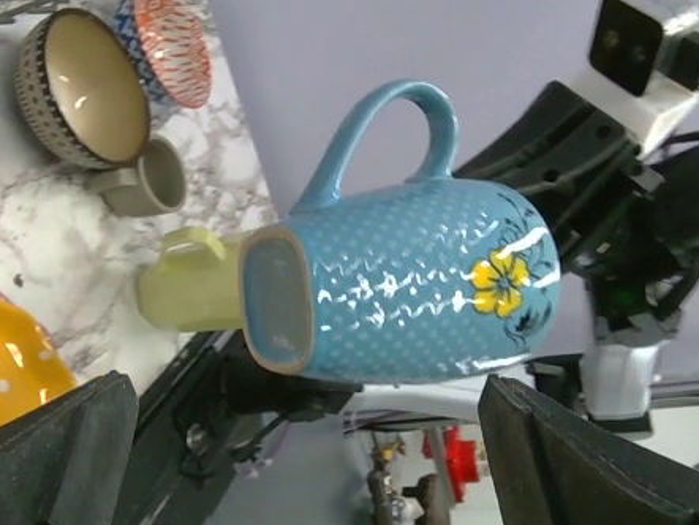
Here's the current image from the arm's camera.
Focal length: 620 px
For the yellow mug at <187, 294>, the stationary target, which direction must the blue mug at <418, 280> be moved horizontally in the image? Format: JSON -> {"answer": "left"}
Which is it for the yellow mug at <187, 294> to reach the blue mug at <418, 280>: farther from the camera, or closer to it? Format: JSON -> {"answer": "closer"}
